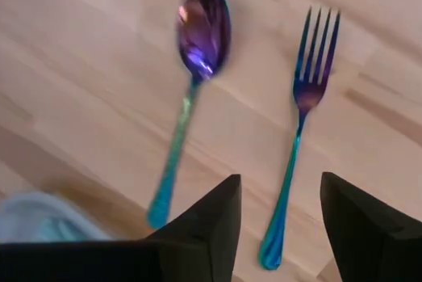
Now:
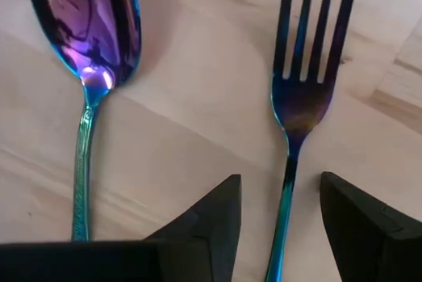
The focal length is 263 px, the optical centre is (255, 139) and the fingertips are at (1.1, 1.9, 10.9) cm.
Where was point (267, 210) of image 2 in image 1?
[283, 153]
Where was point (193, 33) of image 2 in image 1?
[255, 55]
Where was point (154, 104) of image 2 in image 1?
[230, 90]
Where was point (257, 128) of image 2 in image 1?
[283, 106]
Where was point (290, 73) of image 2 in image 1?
[303, 77]
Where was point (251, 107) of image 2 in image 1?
[281, 95]
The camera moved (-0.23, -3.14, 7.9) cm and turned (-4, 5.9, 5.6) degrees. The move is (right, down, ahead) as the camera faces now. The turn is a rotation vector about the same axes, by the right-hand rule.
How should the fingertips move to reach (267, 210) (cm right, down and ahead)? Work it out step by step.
In image 1: (283, 153)
Lens distortion: small
Without the rotation = (283, 153) rotated by (4, -5.9, -5.6) degrees = (256, 133)
Parallax in y = 133 - 210 = -77 px
Pixels from centre = 133 - 139 = -6 px
Depth = (focal length · move down - pixels from centre · move ahead) / parallax = (263 · (-3.14) - (-6) · 7.9) / (-77) = (-825.82 - (-47.4)) / (-77) = -778.42 / (-77) = 10.1 cm
Right of the camera = (x - centre x) · depth / focal length = (267 - 255) · 10.1 / 263 = 0.5 cm
Down from the camera = (y - centre y) · depth / focal length = (210 - 139) · 10.1 / 263 = 2.7 cm
From the fingertips = (right, down, depth) - fingertips = (0.5, 2.7, 10.1) - (1.1, 1.9, 10.9) = (-0.6, 0.8, -0.8) cm
Would closing now pinch that exact spot? yes
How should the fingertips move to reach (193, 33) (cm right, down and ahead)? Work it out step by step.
In image 1: (255, 55)
Lens distortion: small
Without the rotation = (255, 55) rotated by (4, -5.9, -5.6) degrees = (218, 35)
Parallax in x = 218 - 193 = 25 px
Pixels from centre = 218 - 255 = -37 px
Depth = (focal length · move right - pixels from centre · move ahead) / parallax = (263 · (-0.23) - (-37) · 7.9) / 25 = (-60.49 - (-292.3)) / 25 = 231.81 / 25 = 9.3 cm
Right of the camera = (x - centre x) · depth / focal length = (193 - 255) · 9.3 / 263 = -2.2 cm
Down from the camera = (y - centre y) · depth / focal length = (33 - 139) · 9.3 / 263 = -3.7 cm
From the fingertips = (right, down, depth) - fingertips = (-2.2, -3.7, 9.3) - (1.1, 1.9, 10.9) = (-3.3, -5.6, -1.6) cm
Would closing now pinch that exact spot? no
